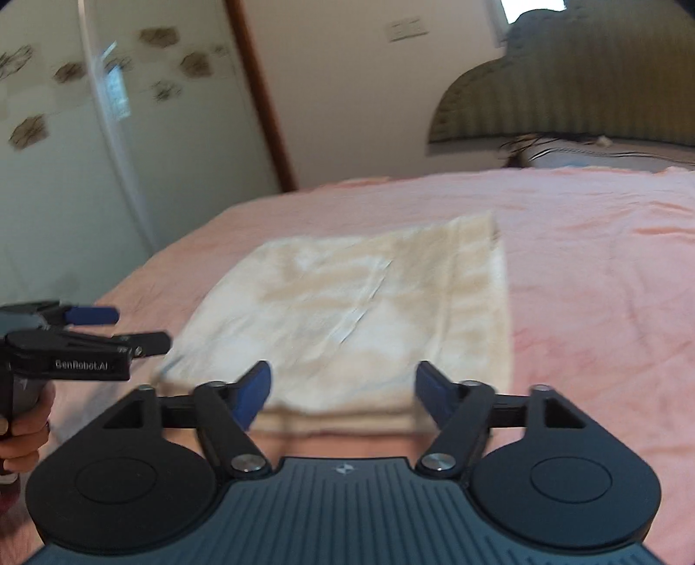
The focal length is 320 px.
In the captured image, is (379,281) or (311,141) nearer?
(379,281)

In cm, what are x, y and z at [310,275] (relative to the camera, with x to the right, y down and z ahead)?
(-3.5, -1.8, 31.1)

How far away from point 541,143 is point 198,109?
1.424 m

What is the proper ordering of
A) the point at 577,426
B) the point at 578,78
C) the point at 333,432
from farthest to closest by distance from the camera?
the point at 578,78 > the point at 333,432 > the point at 577,426

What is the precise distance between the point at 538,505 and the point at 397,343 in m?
0.163

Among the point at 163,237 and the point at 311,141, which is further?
the point at 311,141

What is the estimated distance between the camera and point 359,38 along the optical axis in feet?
3.717

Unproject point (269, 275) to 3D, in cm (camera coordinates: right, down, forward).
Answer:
(-8.0, -1.9, 33.2)

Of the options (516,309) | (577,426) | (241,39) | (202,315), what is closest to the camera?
(577,426)

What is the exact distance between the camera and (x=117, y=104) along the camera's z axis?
764 mm

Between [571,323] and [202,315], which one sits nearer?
[571,323]

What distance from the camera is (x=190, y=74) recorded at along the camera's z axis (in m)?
1.040

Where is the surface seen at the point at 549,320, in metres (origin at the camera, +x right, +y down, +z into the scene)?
(0.159, 0.021, 0.219)

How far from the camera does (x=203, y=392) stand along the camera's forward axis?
0.282 ft

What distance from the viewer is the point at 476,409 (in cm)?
7.8

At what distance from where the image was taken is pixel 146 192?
94.2 centimetres

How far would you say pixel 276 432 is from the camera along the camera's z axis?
202 millimetres

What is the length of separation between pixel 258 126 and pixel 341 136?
1.460 feet

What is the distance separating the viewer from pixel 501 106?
1.079 m

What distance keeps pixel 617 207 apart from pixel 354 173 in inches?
53.38

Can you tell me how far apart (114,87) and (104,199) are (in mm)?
417

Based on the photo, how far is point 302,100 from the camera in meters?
1.404
